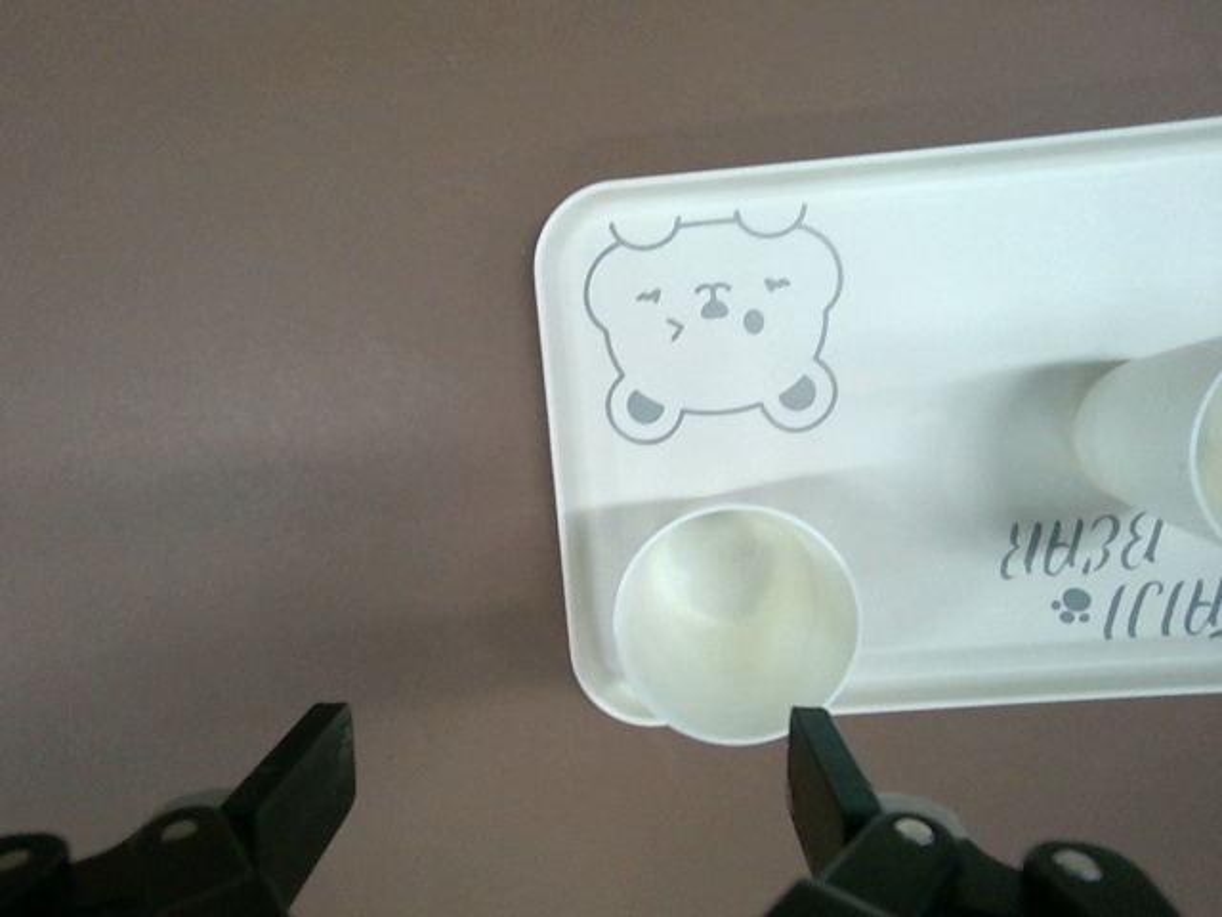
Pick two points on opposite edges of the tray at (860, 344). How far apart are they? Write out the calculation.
Actual span ≈ 22.3 cm
Edge pixels: (875, 154), (908, 707)
Span in the image = √((908 - 875)² + (707 - 154)²) = 554 px
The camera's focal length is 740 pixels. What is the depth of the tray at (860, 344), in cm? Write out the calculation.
Depth = focal length · actual span / span in the image = 740 · 22.3 / 554 = 29.8 cm
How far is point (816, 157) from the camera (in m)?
0.293
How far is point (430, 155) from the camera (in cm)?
30.3
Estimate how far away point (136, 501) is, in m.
0.327
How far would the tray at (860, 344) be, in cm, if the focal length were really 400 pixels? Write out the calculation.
Depth = focal length · actual span / span in the image = 400 · 22.3 / 554 = 16.1 cm
